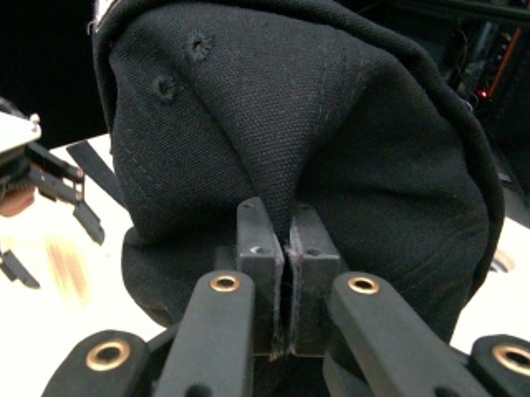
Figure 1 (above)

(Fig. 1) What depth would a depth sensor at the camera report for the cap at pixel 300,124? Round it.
Roughly 4 inches
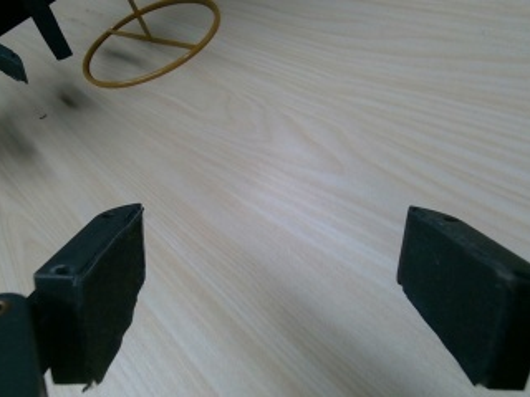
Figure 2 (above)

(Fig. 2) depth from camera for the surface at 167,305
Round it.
Roughly 8 inches
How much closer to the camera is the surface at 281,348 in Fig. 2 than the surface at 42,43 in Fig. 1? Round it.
33 inches
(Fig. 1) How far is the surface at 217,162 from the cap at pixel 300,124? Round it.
Roughly 1 inch
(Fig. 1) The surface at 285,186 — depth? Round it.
Roughly 4 inches
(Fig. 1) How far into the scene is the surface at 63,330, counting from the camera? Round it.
Roughly 13 inches
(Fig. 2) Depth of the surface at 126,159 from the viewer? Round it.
Roughly 11 inches
